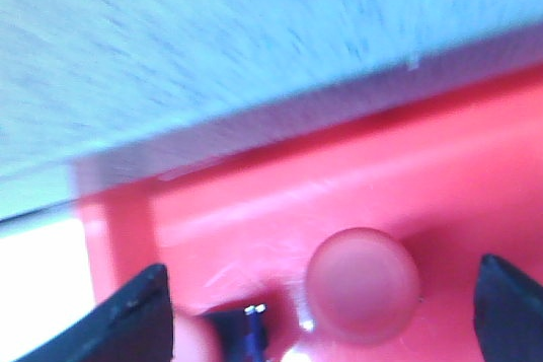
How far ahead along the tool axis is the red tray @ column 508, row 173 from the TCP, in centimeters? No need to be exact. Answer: approximately 12 cm
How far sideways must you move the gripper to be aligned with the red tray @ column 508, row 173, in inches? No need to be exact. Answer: right 3 in
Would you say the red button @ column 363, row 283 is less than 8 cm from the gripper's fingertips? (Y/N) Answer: Y
